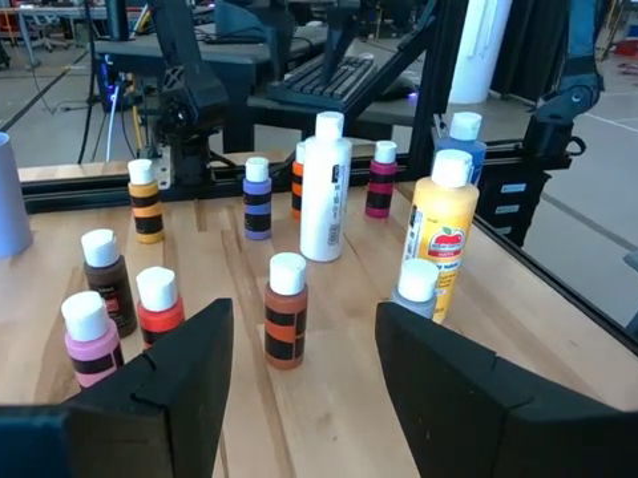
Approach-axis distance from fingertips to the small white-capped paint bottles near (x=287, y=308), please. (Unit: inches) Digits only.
7.5
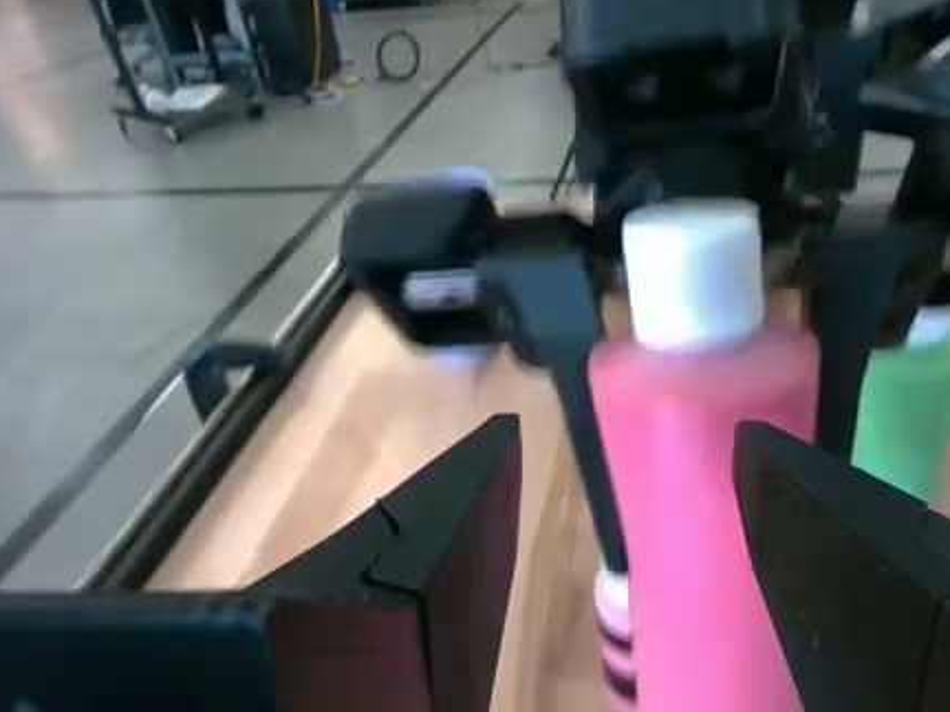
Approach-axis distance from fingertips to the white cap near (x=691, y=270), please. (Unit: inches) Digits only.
1.4
